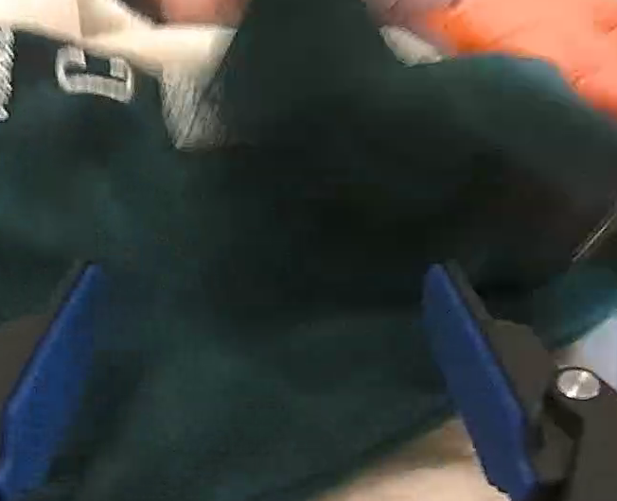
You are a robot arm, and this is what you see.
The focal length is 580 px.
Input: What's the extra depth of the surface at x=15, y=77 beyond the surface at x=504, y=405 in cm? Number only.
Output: 7.0
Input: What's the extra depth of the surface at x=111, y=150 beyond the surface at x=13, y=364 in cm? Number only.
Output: 8.0
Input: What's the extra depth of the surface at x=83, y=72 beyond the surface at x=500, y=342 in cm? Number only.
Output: 7.0
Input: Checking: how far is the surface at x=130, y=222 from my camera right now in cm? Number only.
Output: 15.5
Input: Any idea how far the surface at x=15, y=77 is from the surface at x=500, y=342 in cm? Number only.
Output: 14.9
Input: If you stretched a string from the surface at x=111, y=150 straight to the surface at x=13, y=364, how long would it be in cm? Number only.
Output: 9.4
